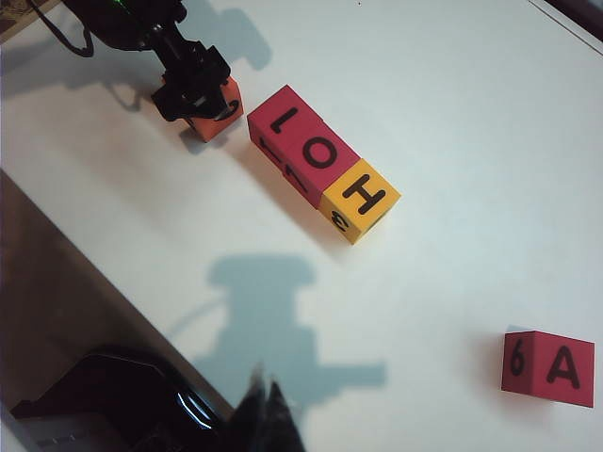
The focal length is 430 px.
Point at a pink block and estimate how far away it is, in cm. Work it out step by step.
Position in the image: (318, 155)
Edge pixels: (295, 141), (335, 180)
Size in pixels = √((335 − 295)² + (180 − 141)²) = 56 px
Real size ≈ 4.8 cm
Distance = focal length × real size / size in pixels = 430 × 4.8 / 56 = 36.9 cm
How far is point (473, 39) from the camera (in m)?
0.49
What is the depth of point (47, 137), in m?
0.43
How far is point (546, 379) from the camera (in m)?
0.34
